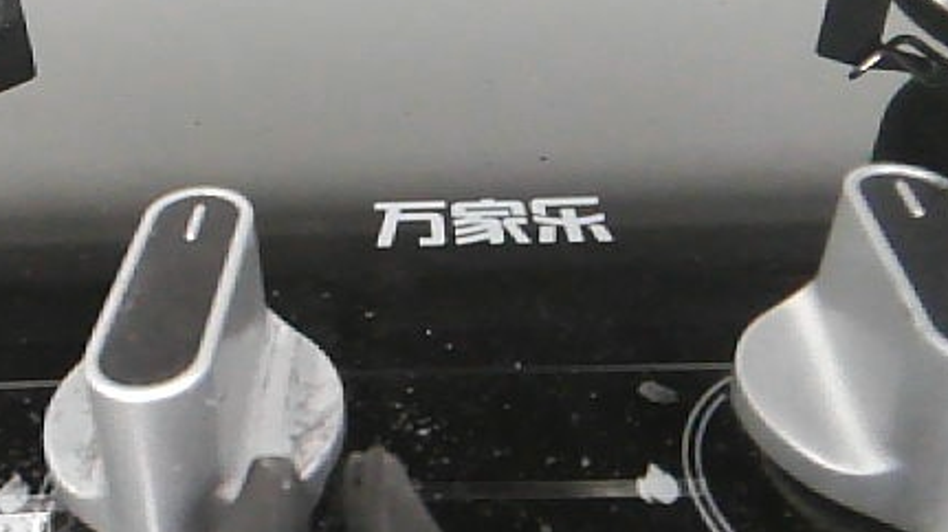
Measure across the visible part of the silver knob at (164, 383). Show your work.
True size ≈ 3.9 cm
Edges: (44, 445), (284, 323)
Size in the image = √((284 - 44)² + (445 - 323)²) = 269 px
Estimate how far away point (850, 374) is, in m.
0.15
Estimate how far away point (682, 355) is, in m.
0.19
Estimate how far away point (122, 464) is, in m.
0.14
